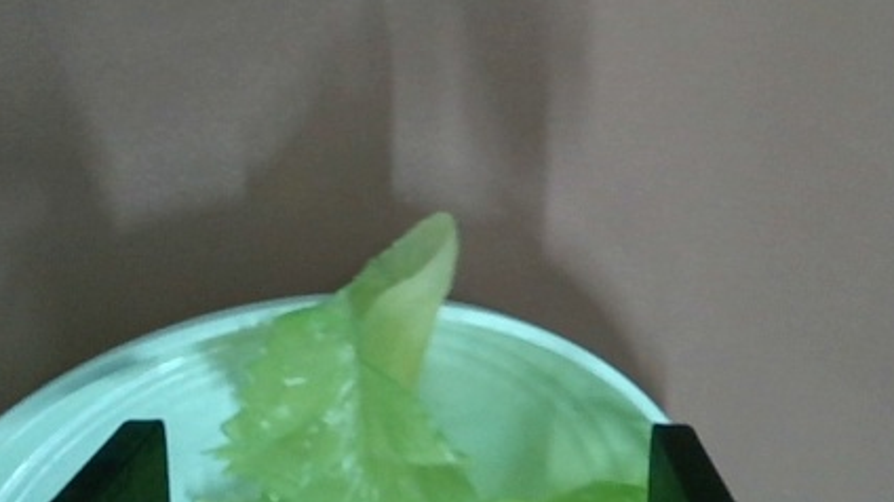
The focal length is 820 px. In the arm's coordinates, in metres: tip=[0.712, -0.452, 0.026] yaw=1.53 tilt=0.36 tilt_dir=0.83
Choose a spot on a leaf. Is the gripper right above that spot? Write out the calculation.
Leaf: at (370, 490)
Where the gripper would land: (408, 470)
Gap right in the picture: about -0.008 m
Gap up in the picture: about 0.002 m
Picture right, in the arm's axes = (cos(yaw), sin(yaw)) = (cos(1.53), sin(1.53)) = (0.041, 0.999)
Picture up, in the arm's axes = (-sin(yaw), cos(yaw)) = (-0.999, 0.041)
Move = gap right * picture right + gap up * picture up = -0.008 * (0.041, 0.999) + 0.002 * (-0.999, 0.041) = (-0.002, -0.008) m
Target = tip + move = (0.712, -0.452) + (-0.002, -0.008) = (0.710, -0.460) m
Distance to move = sqrt((-0.002)^2 + (-0.008)^2) = 0.008 m
Lined up (within 0.02 m)? 0.008 < 0.02, so yes
